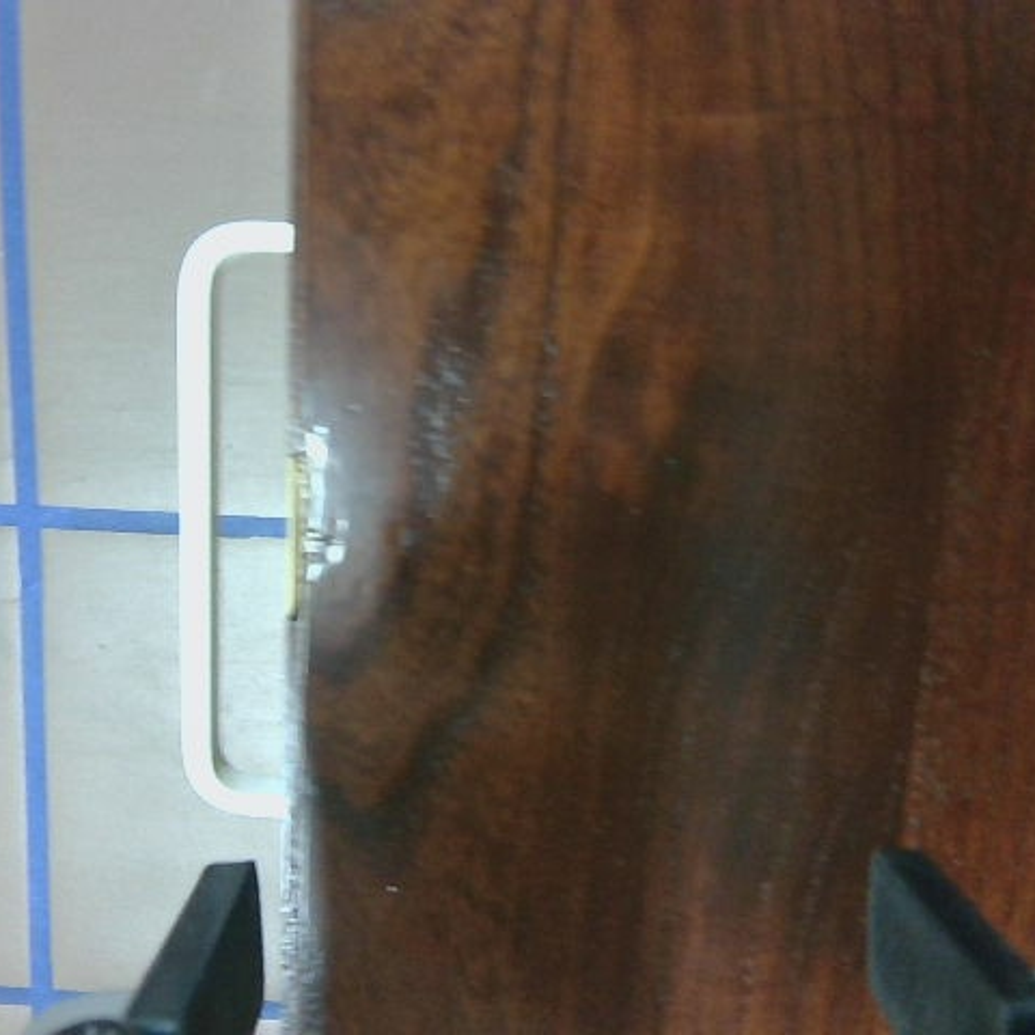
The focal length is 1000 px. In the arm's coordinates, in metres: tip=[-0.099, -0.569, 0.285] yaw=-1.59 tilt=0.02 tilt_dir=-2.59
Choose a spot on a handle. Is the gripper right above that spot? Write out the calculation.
Handle: at (195, 371)
Where the gripper would land: (530, 717)
Error right in the image ≈ -0.133 m
Error up in the image ≈ 0.088 m
Image right, in the arm's axes = (cos(yaw), sin(yaw)) = (cos(-1.59), sin(-1.59)) = (-0.019, -1.000)
Image up, in the arm's axes = (-sin(yaw), cos(yaw)) = (1.000, -0.019)
Move = error right × image right + error up × image up = -0.133 × (-0.019, -1.000) + 0.088 × (1.000, -0.019) = (0.091, 0.131) m
New position = tip + move = (-0.099, -0.569) + (0.091, 0.131) = (-0.008, -0.438) m
Length of the move = √(0.091² + 0.131²) = 0.160 m
Lined up (within 0.02 m)? 0.160 ≥ 0.02, so no
